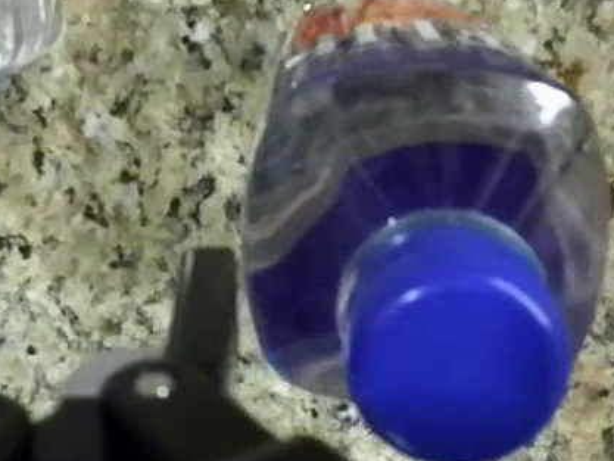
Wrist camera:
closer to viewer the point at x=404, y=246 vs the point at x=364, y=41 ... The point at x=404, y=246
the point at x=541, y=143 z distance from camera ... 6.8in
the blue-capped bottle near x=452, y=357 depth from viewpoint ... 5.5in
